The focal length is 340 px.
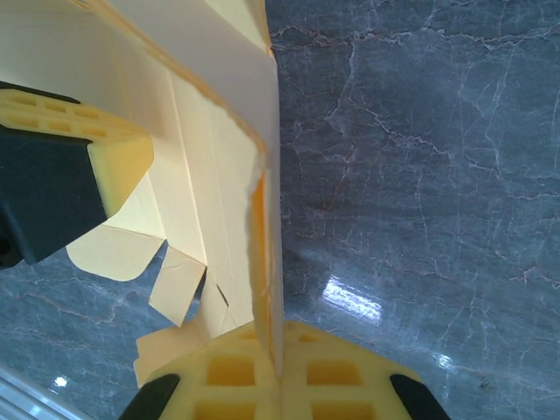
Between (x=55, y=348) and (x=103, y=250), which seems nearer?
(x=103, y=250)

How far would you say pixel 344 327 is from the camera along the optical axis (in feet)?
0.712

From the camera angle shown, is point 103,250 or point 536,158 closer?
point 536,158

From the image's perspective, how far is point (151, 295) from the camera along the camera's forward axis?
0.237 metres

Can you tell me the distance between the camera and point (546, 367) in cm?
18.6

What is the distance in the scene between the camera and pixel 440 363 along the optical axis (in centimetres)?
20.4

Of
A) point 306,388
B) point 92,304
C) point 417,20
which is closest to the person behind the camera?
point 306,388

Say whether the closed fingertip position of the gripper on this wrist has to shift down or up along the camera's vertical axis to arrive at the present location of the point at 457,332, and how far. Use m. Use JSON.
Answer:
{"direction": "down", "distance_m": 0.037}

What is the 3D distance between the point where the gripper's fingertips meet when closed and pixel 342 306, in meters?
0.128

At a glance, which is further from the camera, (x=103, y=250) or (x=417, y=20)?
(x=103, y=250)

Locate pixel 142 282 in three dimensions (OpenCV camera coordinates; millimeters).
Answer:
(-107, 57, 258)

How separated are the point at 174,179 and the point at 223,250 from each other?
5.3 centimetres

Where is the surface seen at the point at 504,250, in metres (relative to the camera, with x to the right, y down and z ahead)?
(0.115, 0.023, 0.176)

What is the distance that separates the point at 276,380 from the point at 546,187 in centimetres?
16.7

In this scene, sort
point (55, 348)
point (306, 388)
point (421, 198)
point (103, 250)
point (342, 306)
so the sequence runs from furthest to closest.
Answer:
point (55, 348) → point (103, 250) → point (342, 306) → point (421, 198) → point (306, 388)

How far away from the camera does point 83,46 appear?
0.201 m

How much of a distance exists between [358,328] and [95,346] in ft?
0.760

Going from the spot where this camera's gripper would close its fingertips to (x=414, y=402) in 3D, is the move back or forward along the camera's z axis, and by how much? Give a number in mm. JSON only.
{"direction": "back", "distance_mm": 37}

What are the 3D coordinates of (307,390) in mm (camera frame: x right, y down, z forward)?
(4, 32, 60)

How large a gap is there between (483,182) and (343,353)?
139 millimetres

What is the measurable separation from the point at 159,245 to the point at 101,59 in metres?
0.123

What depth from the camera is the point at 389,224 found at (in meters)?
0.190

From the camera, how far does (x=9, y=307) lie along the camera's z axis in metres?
0.319

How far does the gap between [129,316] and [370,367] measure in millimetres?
256

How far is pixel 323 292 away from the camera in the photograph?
21.5 centimetres

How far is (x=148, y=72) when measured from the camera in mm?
196

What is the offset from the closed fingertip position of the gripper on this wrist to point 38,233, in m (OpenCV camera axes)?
(-0.097, -0.025, 0.041)
